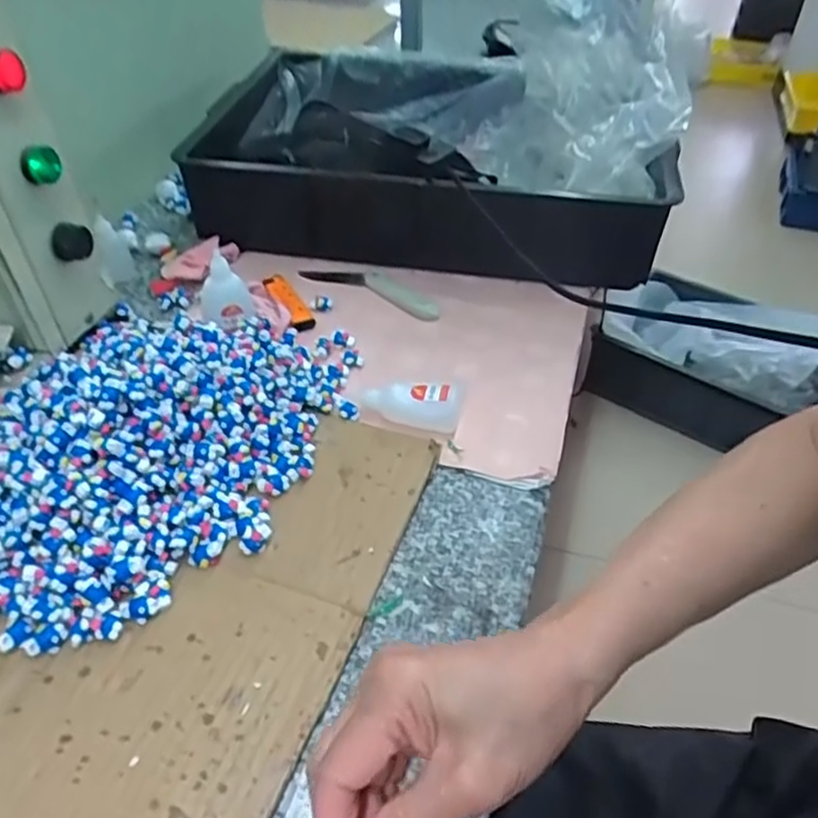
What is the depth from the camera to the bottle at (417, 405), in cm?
55.2
